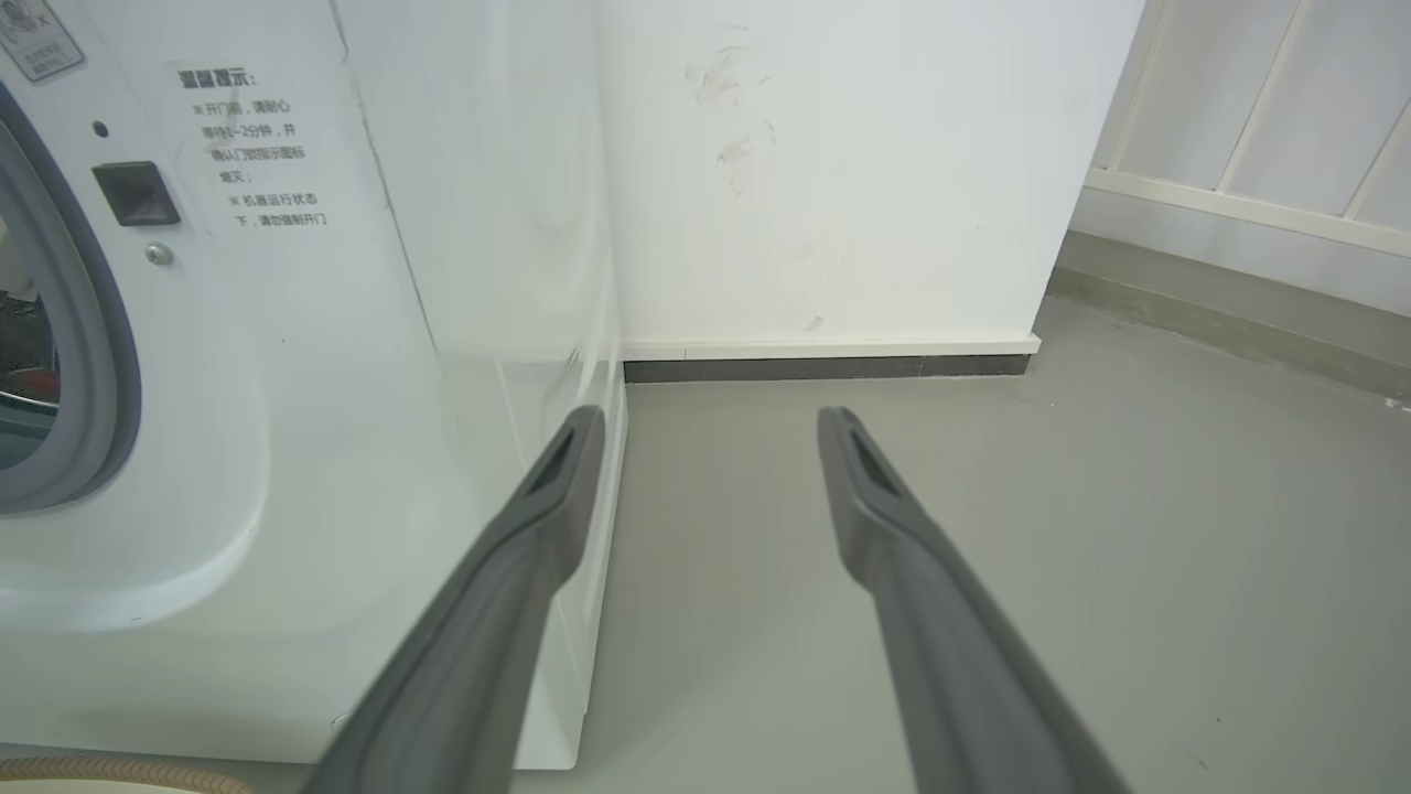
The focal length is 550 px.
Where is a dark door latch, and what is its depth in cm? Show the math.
Position in the image: (136, 192)
Edge pixels: (121, 162), (151, 225)
Size in the image = sqrt((151 - 121)^2 + (225 - 162)^2) = 70 px
Real size ≈ 2.2 cm
Depth = focal length * real size / size in the image = 550 * 2.2 / 70 = 17.3 cm
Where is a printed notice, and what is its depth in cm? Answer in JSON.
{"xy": [248, 142], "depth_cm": 15.9}
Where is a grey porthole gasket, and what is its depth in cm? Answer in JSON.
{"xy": [110, 365], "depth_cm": 22.4}
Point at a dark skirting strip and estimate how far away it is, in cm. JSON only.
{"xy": [827, 368], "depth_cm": 92.6}
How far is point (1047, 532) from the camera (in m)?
0.666
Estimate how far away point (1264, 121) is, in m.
1.051
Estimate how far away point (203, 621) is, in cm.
30.1
